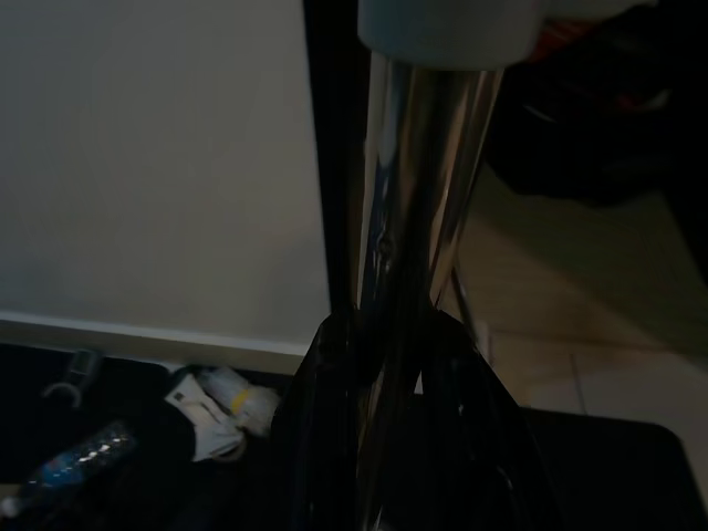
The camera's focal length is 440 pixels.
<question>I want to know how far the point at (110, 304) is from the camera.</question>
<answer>75.7 cm</answer>
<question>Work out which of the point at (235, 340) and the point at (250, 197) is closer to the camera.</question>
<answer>The point at (250, 197)</answer>
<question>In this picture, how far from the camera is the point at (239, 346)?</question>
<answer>77.5 cm</answer>
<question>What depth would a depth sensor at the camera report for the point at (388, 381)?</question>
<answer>9.3 cm</answer>
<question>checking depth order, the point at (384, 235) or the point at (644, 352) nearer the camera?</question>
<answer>The point at (384, 235)</answer>
